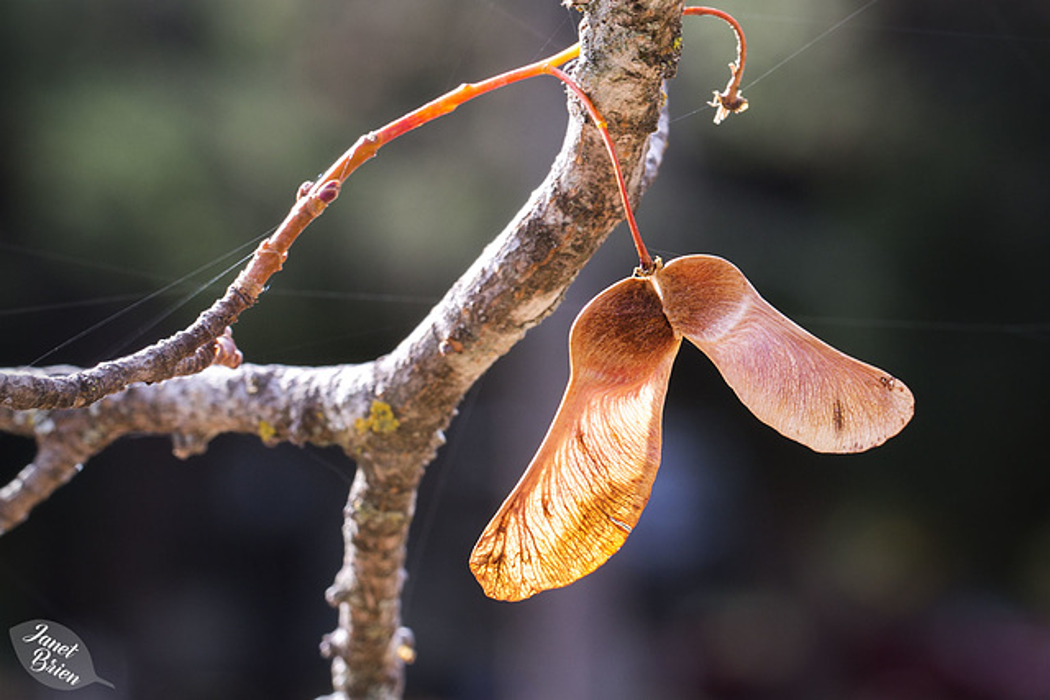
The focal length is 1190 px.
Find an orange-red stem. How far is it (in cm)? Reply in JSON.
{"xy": [447, 105], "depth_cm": 12.1}
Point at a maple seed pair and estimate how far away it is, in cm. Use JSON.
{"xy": [632, 400], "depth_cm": 11.8}
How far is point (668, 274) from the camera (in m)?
0.12
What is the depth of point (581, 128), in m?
0.13
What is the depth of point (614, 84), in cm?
12.5
